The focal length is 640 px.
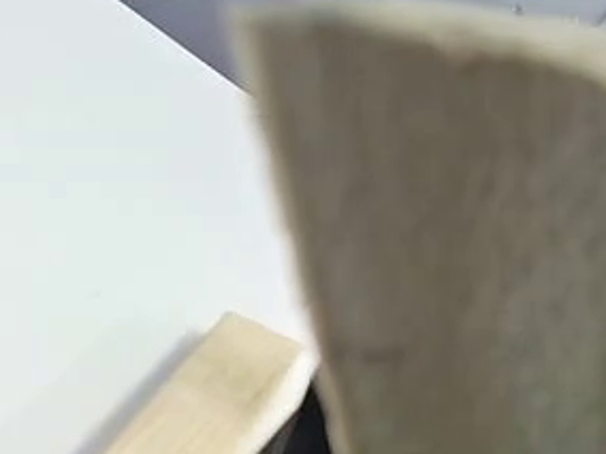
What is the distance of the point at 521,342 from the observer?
0.05 metres

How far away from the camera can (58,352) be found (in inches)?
11.12

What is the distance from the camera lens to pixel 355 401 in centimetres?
5.2

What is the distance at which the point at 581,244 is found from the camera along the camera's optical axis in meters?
0.05

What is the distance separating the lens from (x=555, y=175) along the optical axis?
0.05 m

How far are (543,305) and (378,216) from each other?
1.5 cm

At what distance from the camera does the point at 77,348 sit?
28.8 cm

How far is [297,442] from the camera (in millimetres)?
63

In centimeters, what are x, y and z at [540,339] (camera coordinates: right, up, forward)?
(1.9, -0.9, 4.8)

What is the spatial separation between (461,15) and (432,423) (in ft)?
0.10

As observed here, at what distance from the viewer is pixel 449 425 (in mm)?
50

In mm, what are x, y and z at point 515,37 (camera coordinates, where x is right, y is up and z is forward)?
(15, 13, 45)

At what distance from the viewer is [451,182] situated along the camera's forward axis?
0.05 m

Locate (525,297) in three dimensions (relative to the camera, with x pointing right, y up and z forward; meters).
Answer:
(0.017, -0.005, 0.048)
